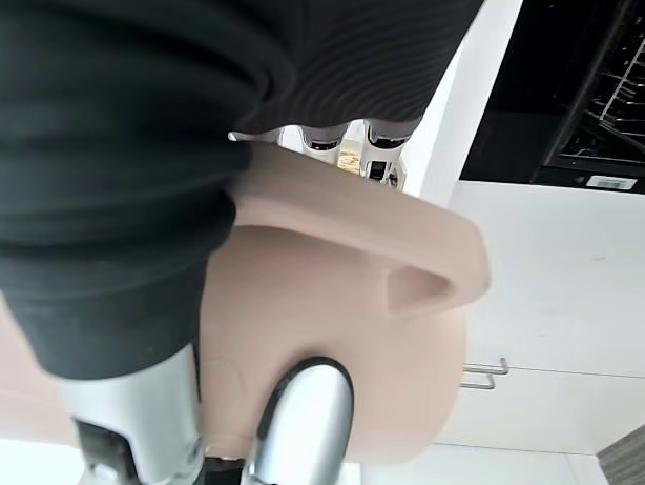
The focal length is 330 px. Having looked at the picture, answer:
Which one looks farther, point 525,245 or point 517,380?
point 517,380

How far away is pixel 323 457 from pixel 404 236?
72 mm

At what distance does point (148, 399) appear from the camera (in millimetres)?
66

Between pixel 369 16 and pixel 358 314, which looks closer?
pixel 369 16

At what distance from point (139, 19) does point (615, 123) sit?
20.83 inches

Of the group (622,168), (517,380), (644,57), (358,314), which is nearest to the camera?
(358,314)

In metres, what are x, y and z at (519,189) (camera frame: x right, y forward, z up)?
(0.270, 0.478, 0.071)

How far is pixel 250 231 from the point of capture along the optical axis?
0.092m

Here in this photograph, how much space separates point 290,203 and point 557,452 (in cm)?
130.8

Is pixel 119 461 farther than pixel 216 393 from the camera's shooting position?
No

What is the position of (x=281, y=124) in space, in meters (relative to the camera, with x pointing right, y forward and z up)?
(-0.011, 0.085, 0.030)

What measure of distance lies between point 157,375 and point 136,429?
0.53 inches

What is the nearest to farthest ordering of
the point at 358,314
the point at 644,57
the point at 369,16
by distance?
1. the point at 369,16
2. the point at 358,314
3. the point at 644,57

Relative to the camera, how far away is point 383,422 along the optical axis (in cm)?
11.5

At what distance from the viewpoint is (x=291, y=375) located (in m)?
0.101

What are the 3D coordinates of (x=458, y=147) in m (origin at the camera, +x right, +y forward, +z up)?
(0.165, 0.422, 0.115)

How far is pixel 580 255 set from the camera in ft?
1.766

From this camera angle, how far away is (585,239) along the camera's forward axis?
51.9 centimetres

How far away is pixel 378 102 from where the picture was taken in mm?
83

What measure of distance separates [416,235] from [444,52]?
40mm

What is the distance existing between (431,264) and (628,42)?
1.466ft

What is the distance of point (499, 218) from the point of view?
50.9 centimetres

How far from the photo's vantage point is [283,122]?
83 millimetres
